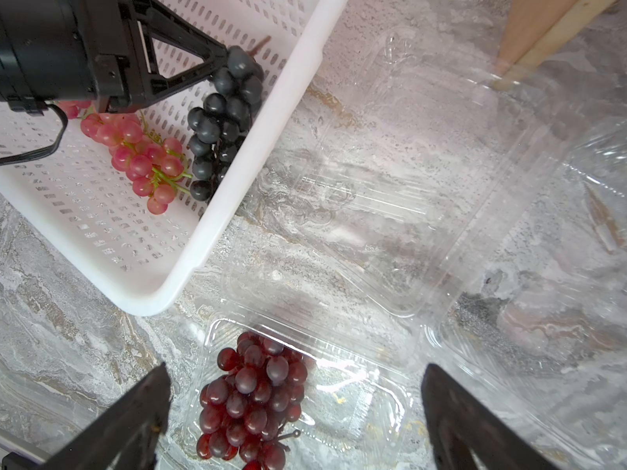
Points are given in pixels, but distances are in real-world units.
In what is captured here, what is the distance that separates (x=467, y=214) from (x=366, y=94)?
0.427 feet

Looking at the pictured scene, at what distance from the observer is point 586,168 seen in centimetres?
21.7

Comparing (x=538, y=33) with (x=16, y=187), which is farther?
(x=16, y=187)

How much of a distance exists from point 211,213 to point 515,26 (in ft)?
0.808

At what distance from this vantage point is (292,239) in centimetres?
26.2

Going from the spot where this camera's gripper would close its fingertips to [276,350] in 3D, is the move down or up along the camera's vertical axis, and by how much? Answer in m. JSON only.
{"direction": "down", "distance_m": 0.042}

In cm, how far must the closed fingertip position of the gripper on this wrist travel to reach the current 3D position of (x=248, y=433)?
16.1

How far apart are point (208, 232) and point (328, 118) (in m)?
0.153

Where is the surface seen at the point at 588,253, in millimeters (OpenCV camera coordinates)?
(209, 13, 221)

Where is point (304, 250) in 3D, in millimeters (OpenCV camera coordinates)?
(-10, 14, 261)

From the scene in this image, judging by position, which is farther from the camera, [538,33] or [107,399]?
[107,399]

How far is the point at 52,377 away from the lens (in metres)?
0.338

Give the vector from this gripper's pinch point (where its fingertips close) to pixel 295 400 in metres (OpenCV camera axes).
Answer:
(-0.010, 0.089, 0.143)

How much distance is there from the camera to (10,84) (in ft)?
0.441

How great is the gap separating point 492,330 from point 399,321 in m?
0.073

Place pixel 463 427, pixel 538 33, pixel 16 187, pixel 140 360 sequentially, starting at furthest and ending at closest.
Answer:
1. pixel 140 360
2. pixel 16 187
3. pixel 538 33
4. pixel 463 427

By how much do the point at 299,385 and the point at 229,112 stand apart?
0.771ft

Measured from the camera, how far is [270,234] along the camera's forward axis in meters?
0.266

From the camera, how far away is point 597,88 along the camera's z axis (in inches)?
8.36

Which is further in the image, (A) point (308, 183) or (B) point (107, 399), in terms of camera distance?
(B) point (107, 399)

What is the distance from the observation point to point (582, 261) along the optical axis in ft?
0.729

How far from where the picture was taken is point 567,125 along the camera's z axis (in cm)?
21.7

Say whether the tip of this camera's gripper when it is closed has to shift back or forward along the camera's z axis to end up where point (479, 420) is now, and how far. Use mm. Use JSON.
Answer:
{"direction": "back", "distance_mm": 20}

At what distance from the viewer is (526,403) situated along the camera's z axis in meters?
0.237

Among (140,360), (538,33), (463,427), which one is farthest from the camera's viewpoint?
(140,360)

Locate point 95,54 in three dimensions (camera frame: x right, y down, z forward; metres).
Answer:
(-0.126, -0.098, 0.140)

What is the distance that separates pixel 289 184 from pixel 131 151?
156mm
